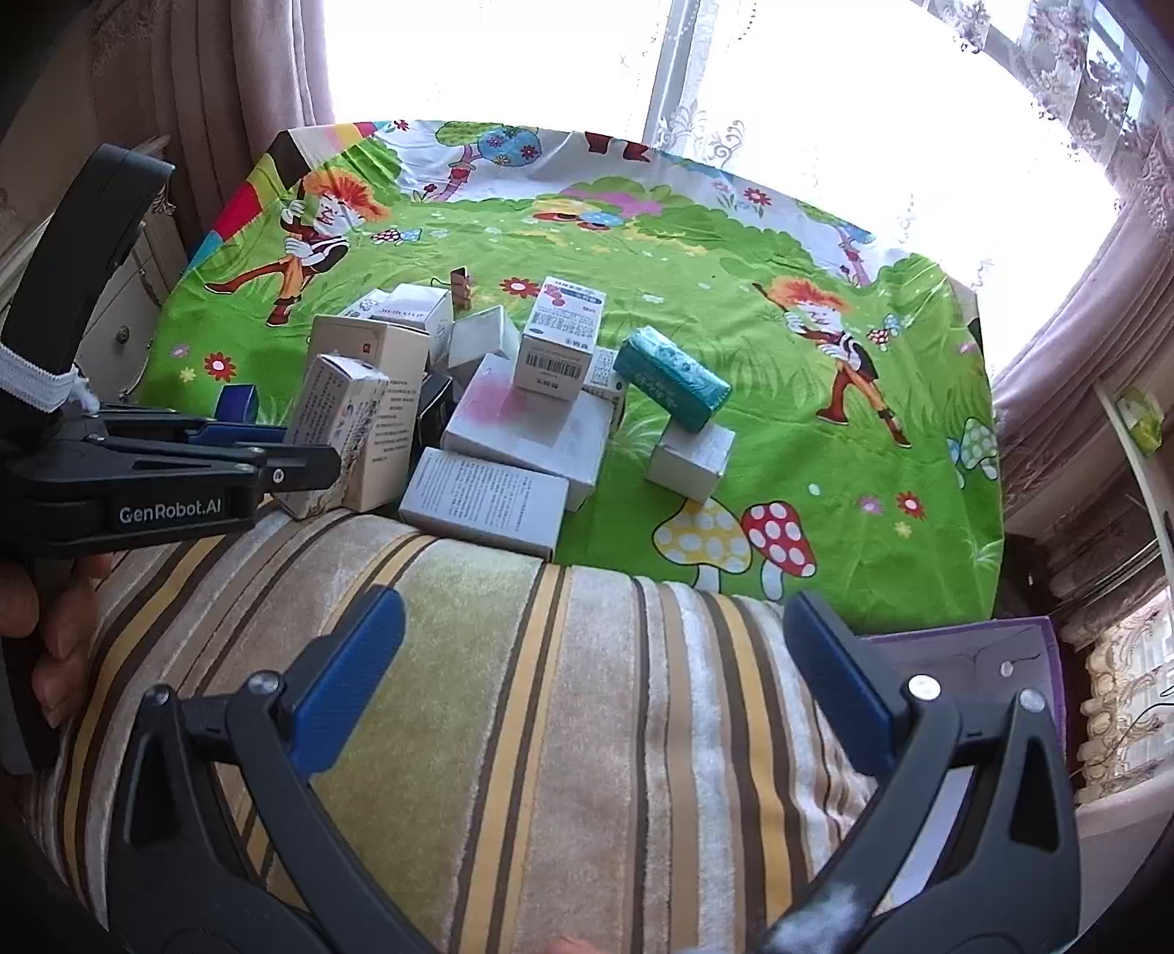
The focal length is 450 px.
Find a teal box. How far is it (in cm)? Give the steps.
Location: (679, 382)
Opposite edges: (625, 340), (713, 412)
Apparent size = sqrt((713 - 625)^2 + (412 - 340)^2) = 114 px
Actual size ≈ 6.8 cm
Distance = focal length * actual size / apparent size = 450 * 6.8 / 114 = 26.8 cm
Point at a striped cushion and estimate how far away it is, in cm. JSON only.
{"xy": [605, 756], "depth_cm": 11.7}
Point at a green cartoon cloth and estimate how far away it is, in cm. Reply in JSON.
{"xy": [858, 488], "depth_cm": 31.7}
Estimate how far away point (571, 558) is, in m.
0.25
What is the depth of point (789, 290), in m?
0.49
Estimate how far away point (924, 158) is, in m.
0.49
